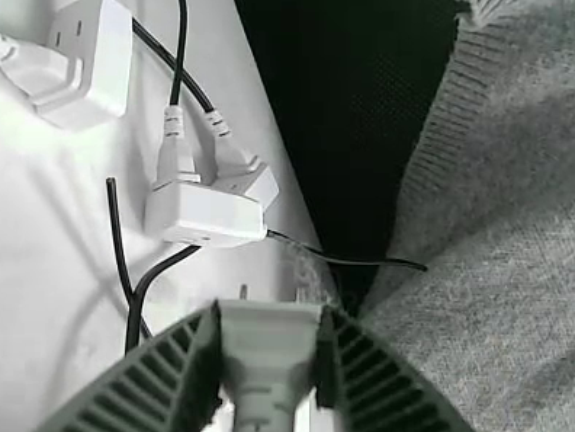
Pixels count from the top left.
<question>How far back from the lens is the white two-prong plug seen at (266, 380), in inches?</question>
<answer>4.5 inches.</answer>
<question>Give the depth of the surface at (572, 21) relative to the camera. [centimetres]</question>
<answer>33.4 centimetres.</answer>
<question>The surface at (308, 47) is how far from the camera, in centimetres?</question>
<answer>42.1 centimetres.</answer>
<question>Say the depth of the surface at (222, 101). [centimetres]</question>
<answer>35.2 centimetres.</answer>
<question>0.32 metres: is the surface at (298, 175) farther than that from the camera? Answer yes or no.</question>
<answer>Yes.</answer>
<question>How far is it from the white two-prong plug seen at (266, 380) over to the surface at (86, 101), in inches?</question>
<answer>5.4 inches.</answer>
